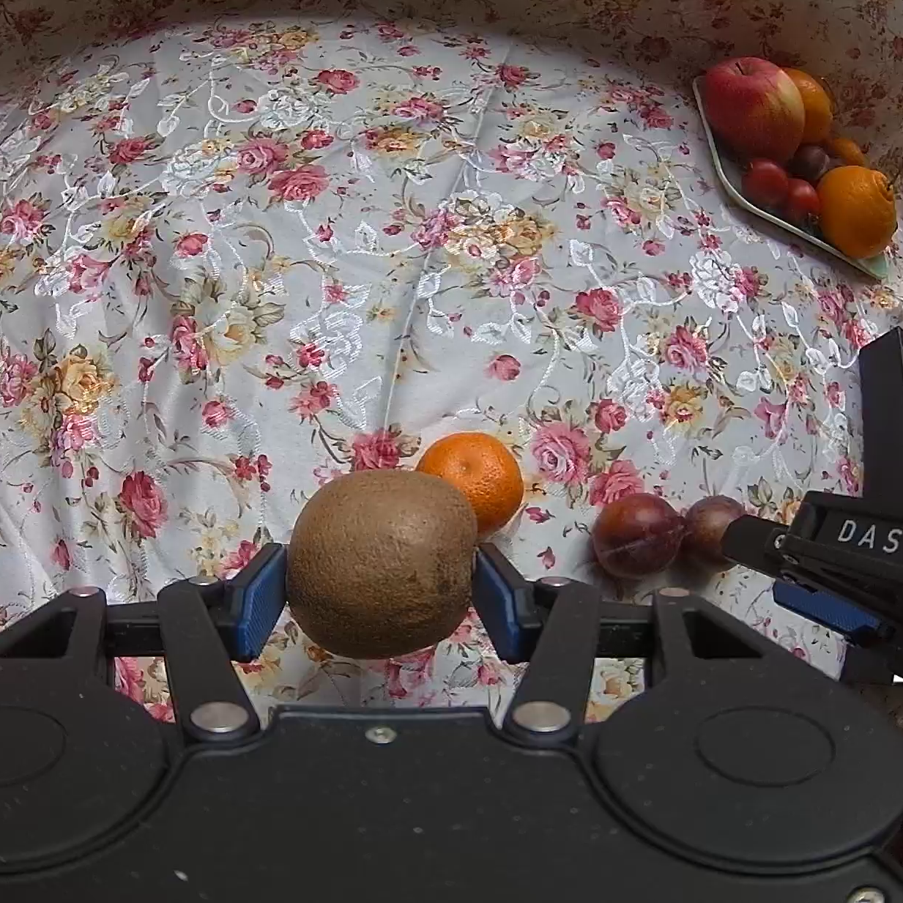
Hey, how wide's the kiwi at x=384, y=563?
4.4 centimeters
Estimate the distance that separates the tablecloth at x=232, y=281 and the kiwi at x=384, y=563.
16.6 centimeters
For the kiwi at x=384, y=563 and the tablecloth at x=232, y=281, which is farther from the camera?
the tablecloth
